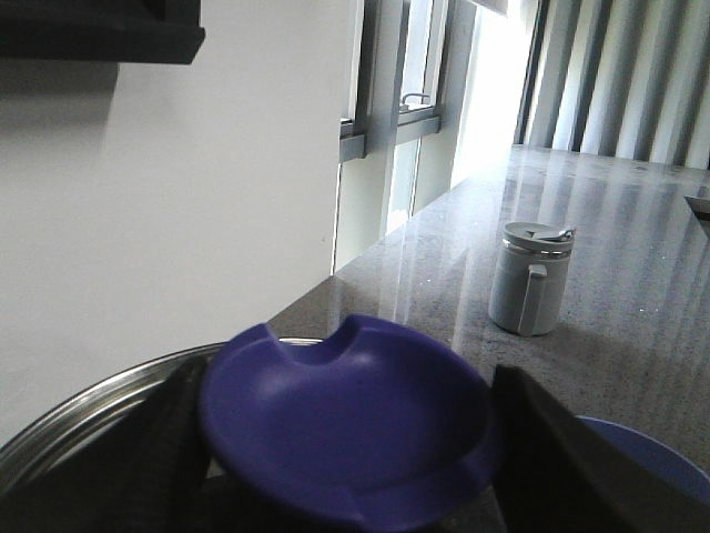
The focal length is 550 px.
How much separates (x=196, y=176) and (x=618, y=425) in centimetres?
40.1

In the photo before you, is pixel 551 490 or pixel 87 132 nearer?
pixel 551 490

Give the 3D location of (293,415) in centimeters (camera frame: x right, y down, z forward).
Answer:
(-1.2, 3.2, 10.1)

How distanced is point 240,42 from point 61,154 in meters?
0.21

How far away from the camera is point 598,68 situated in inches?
84.24

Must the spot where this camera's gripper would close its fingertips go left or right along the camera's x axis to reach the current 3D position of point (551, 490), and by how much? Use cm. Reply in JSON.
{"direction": "right", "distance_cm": 3.0}

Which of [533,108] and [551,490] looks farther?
[533,108]

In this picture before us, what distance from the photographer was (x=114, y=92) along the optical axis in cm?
38.4

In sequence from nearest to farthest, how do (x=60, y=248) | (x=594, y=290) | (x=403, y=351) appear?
(x=403, y=351) < (x=60, y=248) < (x=594, y=290)

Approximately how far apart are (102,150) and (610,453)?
1.260 ft

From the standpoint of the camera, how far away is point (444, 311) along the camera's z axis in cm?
72.7

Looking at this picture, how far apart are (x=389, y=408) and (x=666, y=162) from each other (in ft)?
7.80

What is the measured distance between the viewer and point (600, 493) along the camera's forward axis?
0.232 feet

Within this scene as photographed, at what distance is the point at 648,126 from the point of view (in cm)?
211.5

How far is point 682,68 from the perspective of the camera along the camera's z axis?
2.03 metres

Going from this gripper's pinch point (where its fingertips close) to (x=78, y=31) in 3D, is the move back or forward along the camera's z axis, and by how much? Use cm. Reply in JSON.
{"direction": "forward", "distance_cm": 16.6}

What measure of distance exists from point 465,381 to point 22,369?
35.5cm

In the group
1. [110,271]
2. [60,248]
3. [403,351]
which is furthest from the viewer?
[110,271]

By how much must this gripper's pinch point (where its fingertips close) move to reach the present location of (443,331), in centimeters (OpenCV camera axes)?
(10.8, 7.5, 55.9)

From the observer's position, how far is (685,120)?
2.08 m

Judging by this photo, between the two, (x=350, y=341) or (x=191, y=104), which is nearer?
(x=350, y=341)

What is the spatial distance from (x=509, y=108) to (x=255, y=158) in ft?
6.29

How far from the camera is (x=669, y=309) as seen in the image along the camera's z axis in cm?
79.8

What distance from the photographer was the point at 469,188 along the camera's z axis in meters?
1.43

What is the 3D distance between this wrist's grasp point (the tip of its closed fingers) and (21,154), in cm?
30.6

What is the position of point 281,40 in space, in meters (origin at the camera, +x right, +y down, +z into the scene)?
(-0.076, -0.206, 0.557)

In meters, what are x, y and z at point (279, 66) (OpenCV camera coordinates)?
(-0.079, -0.183, 0.565)
